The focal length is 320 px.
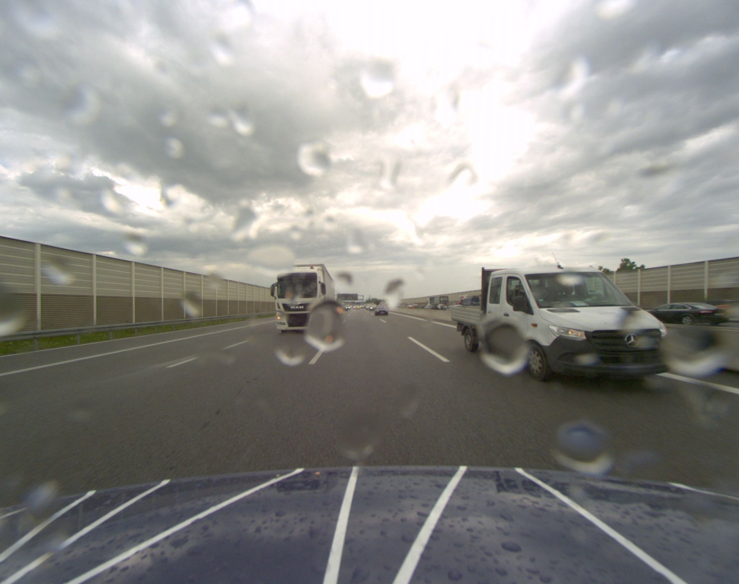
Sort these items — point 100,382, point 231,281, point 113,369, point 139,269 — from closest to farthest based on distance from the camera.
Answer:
point 100,382
point 113,369
point 139,269
point 231,281

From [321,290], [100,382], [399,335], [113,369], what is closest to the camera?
[100,382]

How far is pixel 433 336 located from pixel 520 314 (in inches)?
274

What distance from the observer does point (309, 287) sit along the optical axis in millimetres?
19188

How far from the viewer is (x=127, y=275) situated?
2575 cm

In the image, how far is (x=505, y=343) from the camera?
7946mm

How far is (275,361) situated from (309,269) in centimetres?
1038

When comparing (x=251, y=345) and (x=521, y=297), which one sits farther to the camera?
(x=251, y=345)

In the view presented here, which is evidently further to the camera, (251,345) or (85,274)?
(85,274)

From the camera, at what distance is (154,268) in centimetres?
2915

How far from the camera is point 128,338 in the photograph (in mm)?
18417

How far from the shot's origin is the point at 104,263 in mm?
23411

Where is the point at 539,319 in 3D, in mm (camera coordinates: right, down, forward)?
(4260, 702, 8075)

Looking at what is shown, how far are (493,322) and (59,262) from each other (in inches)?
1020

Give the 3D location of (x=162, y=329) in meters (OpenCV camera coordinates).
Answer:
(-16.11, 2.93, 23.92)

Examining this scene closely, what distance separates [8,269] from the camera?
16.7m

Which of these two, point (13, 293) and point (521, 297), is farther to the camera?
point (13, 293)

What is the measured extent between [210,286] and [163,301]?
33.9ft

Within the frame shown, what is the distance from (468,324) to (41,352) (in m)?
17.5

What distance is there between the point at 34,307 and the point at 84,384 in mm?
17195

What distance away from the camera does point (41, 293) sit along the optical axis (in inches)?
728

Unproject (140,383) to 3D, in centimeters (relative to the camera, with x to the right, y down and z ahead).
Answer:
(-521, 208, 693)

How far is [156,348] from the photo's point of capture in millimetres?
12780
